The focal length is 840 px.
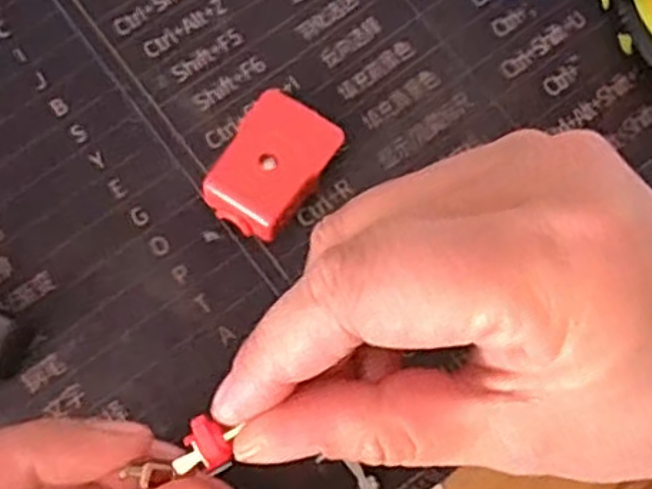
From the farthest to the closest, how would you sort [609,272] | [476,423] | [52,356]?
[52,356]
[476,423]
[609,272]

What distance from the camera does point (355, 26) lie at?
0.27 metres

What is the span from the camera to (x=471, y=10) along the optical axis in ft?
0.89

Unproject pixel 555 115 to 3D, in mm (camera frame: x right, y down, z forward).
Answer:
(71, -40, 262)

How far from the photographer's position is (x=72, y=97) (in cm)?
26.9

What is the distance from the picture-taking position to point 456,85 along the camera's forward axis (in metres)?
0.27

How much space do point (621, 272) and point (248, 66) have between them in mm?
160

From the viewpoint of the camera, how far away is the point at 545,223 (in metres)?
0.15

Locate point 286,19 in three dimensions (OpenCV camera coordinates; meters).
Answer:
(-0.013, -0.073, 0.276)

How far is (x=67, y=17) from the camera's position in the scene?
0.28 meters

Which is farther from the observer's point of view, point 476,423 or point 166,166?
point 166,166

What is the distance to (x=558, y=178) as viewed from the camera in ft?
0.52

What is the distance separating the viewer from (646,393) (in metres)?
0.16

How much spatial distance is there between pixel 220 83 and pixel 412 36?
6.3 centimetres

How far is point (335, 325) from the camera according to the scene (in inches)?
6.06

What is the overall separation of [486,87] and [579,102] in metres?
0.03

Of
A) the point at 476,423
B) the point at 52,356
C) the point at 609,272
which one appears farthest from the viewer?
the point at 52,356

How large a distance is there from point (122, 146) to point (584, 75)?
147mm

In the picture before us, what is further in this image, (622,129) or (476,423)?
(622,129)

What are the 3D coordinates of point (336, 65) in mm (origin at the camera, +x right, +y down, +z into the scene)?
(3, -57, 269)

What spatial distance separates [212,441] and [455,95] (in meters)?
0.14

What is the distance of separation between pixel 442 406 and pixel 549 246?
4.4cm
